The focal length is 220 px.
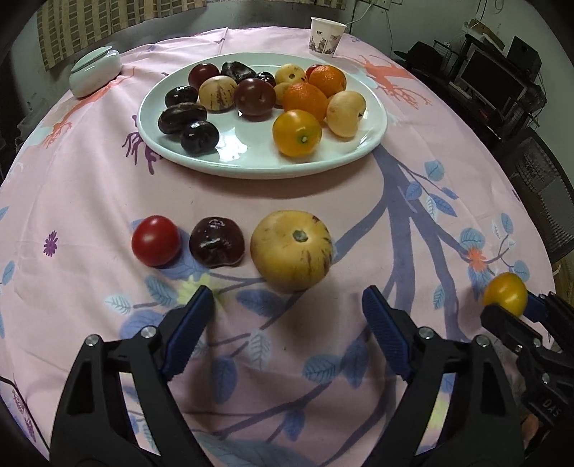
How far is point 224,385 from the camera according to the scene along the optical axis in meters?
0.094

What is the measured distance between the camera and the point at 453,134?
0.794ft

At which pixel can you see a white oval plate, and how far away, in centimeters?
[373, 119], 19.2 centimeters

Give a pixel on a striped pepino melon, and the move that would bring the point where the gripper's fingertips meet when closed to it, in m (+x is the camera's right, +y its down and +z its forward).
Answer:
[291,249], offset (0.002, -0.024, -0.022)

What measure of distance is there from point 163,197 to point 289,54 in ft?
0.885

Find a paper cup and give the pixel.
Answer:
(327, 36)

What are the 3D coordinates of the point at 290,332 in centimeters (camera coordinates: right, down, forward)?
(0.2, 5.9, 11.5)

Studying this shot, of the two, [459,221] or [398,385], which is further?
[459,221]

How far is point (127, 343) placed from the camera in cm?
5.9

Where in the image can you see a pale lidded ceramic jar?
(95, 72)

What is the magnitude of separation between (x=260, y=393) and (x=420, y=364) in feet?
0.277

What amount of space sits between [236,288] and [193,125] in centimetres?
12.6

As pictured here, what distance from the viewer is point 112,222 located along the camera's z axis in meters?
0.133

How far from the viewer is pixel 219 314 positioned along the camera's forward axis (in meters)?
0.115

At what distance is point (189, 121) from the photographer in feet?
0.500

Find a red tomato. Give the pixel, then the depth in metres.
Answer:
[155,240], 0.112 metres

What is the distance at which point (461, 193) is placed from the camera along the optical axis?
0.616 ft

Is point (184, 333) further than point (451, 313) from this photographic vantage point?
No

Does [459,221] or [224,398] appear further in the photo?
[459,221]

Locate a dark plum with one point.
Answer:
(217, 243)

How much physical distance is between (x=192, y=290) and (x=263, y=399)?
7.6 cm

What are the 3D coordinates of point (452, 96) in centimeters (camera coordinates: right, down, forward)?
(76.1, -60.2, 65.6)

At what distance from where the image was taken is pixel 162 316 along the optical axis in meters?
0.109
